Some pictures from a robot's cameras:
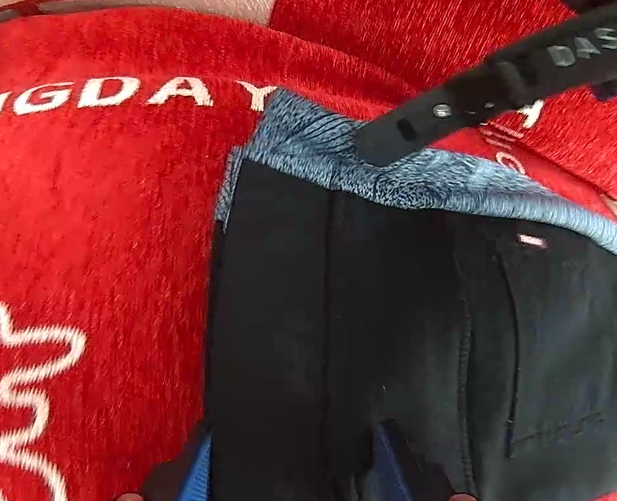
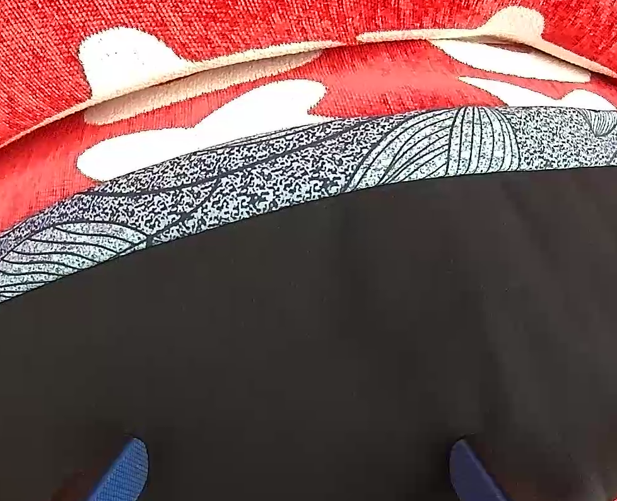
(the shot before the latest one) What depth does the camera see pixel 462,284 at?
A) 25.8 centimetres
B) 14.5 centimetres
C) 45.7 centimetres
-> B
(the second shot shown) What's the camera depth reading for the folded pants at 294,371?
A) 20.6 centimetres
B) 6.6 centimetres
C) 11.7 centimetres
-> C
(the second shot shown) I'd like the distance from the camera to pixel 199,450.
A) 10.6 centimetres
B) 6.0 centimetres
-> A
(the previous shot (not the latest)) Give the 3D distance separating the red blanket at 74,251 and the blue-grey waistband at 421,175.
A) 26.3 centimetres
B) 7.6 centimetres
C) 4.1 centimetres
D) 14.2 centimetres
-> D
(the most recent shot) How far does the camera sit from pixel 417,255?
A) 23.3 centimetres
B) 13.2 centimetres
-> B
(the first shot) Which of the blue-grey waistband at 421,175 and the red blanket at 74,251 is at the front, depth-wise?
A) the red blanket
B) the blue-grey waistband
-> A
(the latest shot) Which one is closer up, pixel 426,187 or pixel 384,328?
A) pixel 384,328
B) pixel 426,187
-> A
